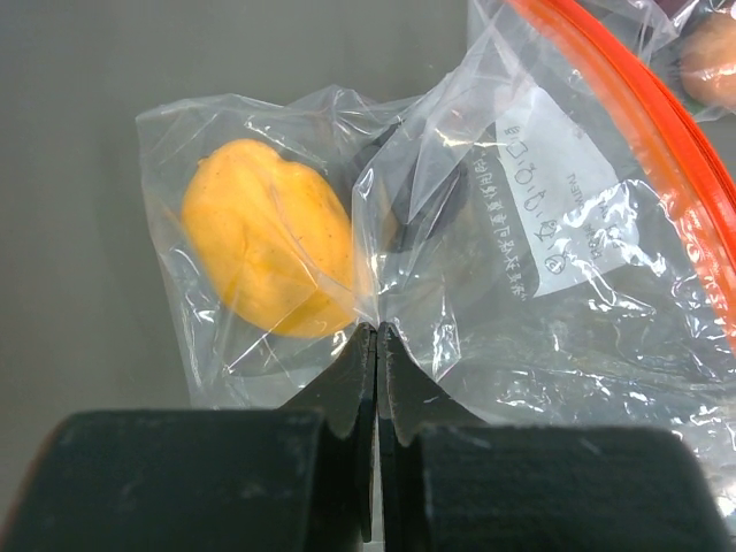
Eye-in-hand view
- the surface at x=25, y=107 observed depth: 20.1cm
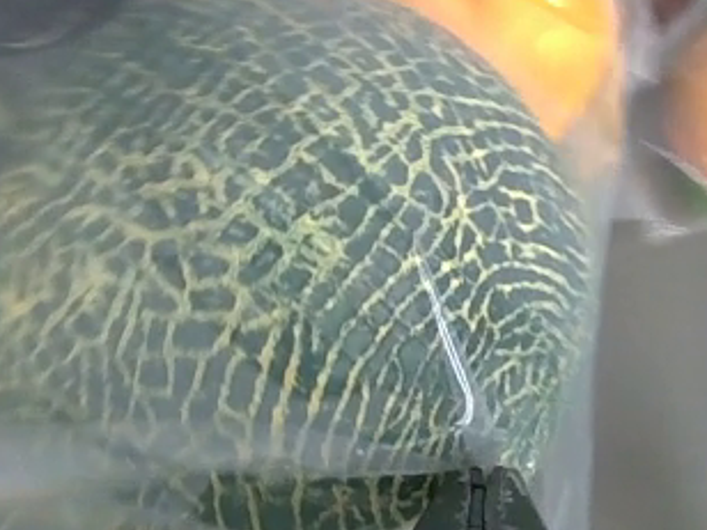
- the dark green netted melon at x=272, y=262 observed depth: 13.5cm
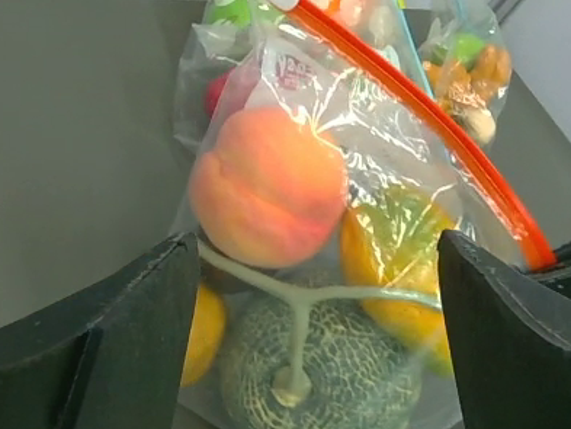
- the surface at x=555, y=44 observed depth: 80.3cm
